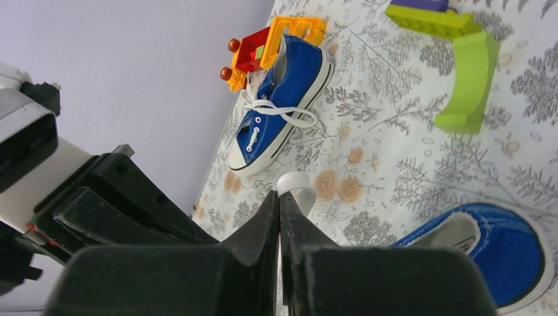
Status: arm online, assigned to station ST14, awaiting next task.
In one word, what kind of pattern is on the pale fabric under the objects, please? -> Floral
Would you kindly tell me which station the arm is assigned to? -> The arm is assigned to station ST14.
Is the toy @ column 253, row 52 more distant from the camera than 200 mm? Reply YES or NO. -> YES
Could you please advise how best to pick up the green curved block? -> Please grip it gently across its narrow sides and lift it straight up.
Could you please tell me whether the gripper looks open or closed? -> Closed or nearly closed
